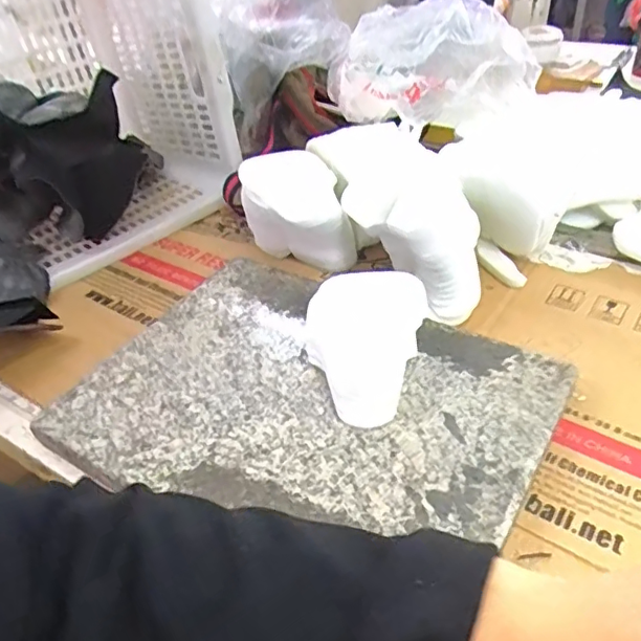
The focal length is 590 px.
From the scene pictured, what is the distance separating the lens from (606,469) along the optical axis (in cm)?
47.5

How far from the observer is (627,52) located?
118.8cm

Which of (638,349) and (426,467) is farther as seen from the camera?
(638,349)

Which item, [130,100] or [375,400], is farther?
[130,100]

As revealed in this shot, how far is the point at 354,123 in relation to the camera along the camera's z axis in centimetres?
76.5

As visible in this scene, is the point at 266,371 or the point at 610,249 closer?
the point at 266,371

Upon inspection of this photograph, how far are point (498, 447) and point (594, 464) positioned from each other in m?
0.08

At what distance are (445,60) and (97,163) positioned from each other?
1.549ft

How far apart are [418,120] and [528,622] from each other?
0.61 meters

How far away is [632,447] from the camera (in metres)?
0.49

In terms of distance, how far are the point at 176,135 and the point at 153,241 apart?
8.21 inches

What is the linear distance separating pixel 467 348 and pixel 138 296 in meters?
0.39

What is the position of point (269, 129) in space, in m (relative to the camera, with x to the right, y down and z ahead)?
(-0.075, -0.282, 0.874)

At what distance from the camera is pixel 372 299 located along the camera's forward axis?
57.0cm

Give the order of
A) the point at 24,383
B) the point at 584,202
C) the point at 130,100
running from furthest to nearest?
the point at 130,100 → the point at 584,202 → the point at 24,383

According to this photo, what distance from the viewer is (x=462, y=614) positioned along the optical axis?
0.751 ft

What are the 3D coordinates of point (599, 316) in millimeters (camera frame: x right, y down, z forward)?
(291, -4, 619)

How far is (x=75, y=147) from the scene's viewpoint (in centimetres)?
76.1

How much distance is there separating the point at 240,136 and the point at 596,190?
0.49 meters

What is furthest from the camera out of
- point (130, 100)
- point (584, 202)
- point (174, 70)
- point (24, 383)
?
point (130, 100)

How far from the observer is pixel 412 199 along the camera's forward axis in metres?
0.62

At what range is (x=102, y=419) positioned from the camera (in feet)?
1.74

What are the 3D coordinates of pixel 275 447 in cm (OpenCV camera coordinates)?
(-3.7, 10.5, 48.8)
